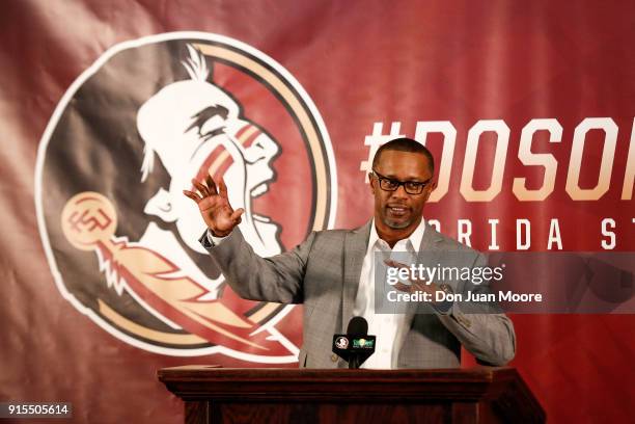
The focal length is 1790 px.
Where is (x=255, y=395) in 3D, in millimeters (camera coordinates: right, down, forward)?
(-133, 394, 3850)

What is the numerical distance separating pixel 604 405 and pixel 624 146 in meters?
1.04

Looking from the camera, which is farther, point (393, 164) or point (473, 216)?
point (473, 216)

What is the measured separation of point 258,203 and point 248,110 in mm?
412

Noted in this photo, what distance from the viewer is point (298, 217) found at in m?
7.66

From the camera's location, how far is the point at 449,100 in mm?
7477

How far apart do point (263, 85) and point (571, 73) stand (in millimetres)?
1365

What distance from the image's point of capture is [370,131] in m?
7.56

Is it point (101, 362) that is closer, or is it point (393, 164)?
point (393, 164)

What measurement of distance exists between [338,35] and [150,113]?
0.91m

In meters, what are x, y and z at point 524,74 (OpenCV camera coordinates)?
(0.85, -0.57, 7.35)

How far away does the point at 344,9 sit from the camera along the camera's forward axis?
7.68 meters

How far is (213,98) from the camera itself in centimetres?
784

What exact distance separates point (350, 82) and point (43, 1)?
1.54 meters

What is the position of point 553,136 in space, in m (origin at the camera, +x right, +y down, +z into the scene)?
(0.96, -0.31, 7.27)

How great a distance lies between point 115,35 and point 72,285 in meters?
1.14

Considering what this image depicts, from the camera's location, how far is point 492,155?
7352mm

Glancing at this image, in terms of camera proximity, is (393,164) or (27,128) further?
(27,128)

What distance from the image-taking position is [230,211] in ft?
17.0

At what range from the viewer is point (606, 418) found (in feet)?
23.0

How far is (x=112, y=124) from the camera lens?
792 centimetres
